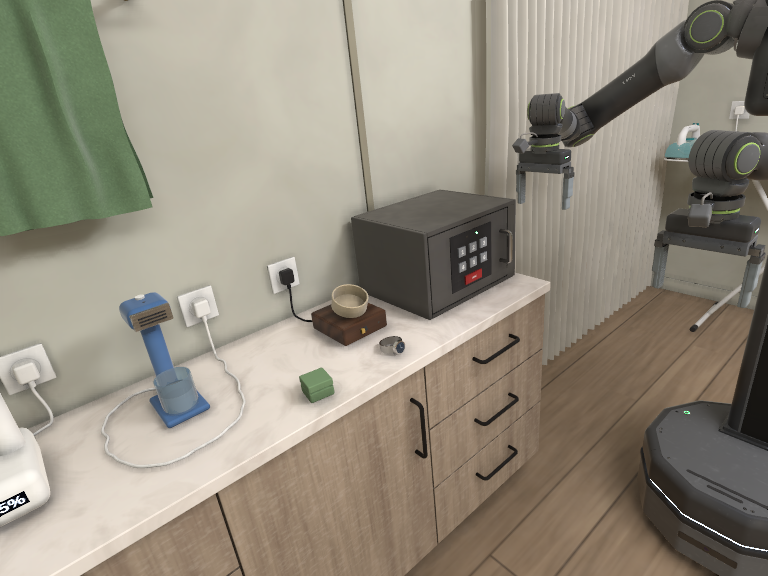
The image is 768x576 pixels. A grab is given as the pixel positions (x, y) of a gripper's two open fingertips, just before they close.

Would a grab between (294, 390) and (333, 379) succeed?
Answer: Yes

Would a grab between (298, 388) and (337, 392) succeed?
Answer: Yes

